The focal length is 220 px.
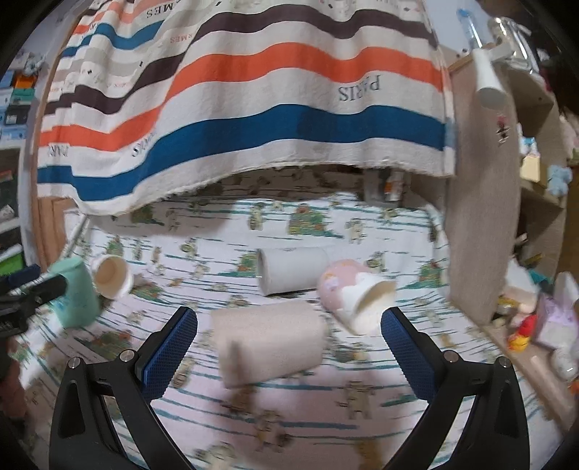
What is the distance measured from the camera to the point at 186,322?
3.71 inches

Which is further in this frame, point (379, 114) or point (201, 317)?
point (379, 114)

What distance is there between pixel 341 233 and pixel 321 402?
1.049ft

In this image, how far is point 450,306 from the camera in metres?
0.33

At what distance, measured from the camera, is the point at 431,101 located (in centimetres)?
30.0

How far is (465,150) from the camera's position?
304mm

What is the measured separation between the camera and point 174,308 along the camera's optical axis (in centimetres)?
30.6

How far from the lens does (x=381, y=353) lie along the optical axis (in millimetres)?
233

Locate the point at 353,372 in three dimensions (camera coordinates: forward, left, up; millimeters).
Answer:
(207, -69, -140)

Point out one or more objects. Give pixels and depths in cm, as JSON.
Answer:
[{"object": "desk", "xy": [326, 416], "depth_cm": 15.1}, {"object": "beige cup", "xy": [270, 344], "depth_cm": 17.5}]

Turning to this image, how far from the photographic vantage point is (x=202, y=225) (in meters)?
0.45

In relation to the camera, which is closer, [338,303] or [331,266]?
[338,303]

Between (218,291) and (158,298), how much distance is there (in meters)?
0.11

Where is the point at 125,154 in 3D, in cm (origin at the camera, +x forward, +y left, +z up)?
(39.4, 39.7, 21.5)

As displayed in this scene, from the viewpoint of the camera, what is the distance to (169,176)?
328mm

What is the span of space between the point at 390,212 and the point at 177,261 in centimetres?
46.4

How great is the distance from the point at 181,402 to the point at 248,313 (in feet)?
0.37

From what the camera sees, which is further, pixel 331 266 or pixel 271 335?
pixel 331 266
